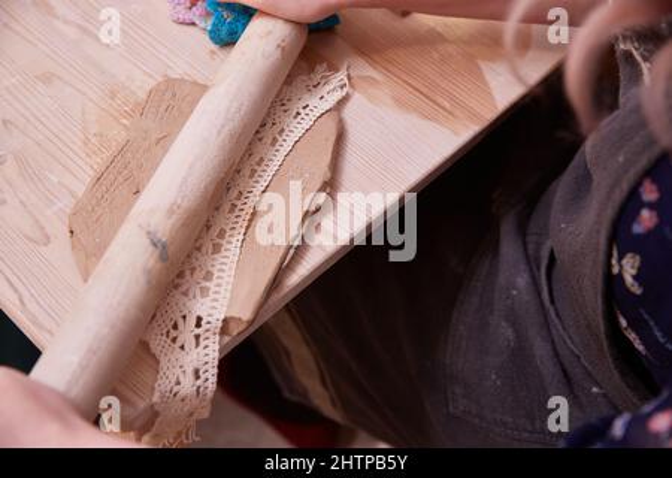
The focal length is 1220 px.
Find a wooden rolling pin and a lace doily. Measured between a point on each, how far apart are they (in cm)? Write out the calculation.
Wooden rolling pin: pixel (169, 217), depth ≈ 88.5 cm
Lace doily: pixel (218, 265), depth ≈ 90.4 cm
Difference in the image plane ≈ 4.9 cm
Depth difference = 90.4 − 88.5 = 1.9 cm
Straight-line distance = √(difference in the image plane² + depth difference²) = √(4.9² + 1.9²) = 5.3 cm
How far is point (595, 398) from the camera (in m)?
0.99
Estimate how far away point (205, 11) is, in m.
1.01
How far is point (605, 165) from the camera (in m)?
0.91
